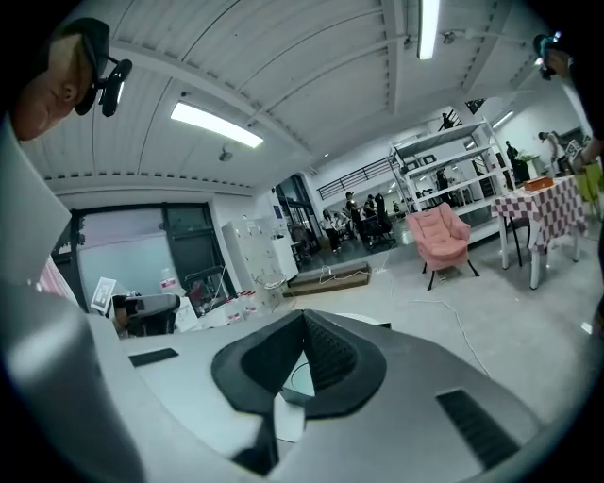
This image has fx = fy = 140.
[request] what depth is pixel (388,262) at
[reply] 257.2 centimetres
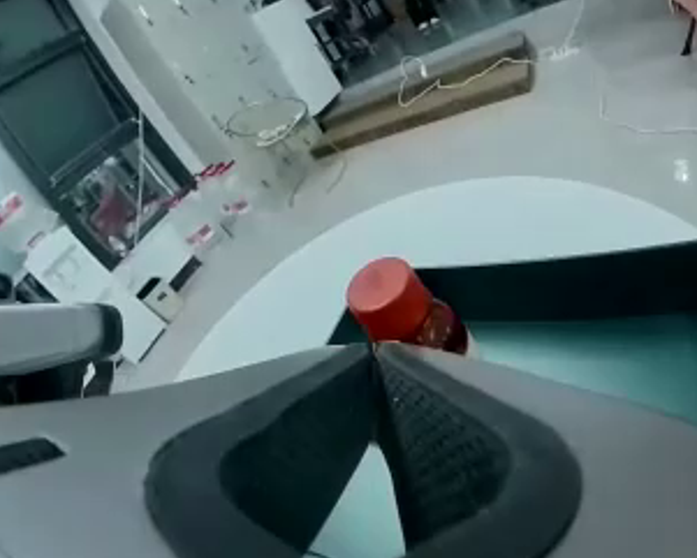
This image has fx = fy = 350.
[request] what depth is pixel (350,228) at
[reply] 41.9 centimetres
